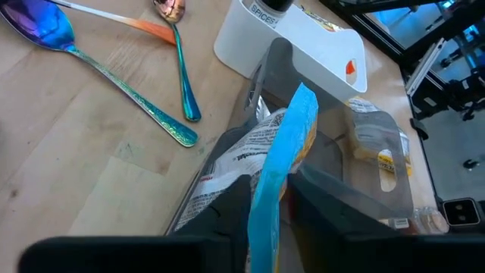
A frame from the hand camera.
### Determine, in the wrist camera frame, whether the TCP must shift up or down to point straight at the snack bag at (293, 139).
Up

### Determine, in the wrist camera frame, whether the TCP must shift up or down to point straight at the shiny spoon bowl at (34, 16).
Up

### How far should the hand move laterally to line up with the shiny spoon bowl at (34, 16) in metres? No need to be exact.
Left 0.18 m

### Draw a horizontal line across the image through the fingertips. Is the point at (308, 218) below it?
Yes

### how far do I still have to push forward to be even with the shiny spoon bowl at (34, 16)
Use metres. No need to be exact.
0.12 m

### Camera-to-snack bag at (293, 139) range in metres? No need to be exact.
0.10 m

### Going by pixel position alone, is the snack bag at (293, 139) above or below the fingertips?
Above

